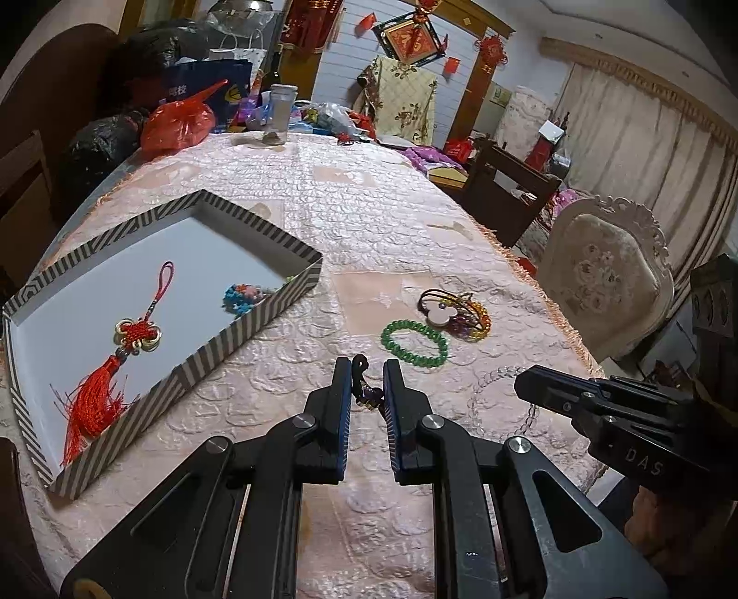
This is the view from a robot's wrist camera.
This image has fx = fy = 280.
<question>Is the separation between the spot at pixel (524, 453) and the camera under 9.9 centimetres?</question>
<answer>Yep.</answer>
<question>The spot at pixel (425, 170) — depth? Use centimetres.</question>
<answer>About 205.5 centimetres.</answer>
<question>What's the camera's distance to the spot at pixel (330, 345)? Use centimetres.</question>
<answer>It's about 25.5 centimetres away.</answer>
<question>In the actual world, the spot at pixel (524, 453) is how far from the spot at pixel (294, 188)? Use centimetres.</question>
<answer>approx 51.8 centimetres</answer>
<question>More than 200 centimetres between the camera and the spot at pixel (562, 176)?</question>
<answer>Yep.</answer>
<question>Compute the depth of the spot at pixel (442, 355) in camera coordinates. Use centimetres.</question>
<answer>It's roughly 28.1 centimetres from the lens.</answer>
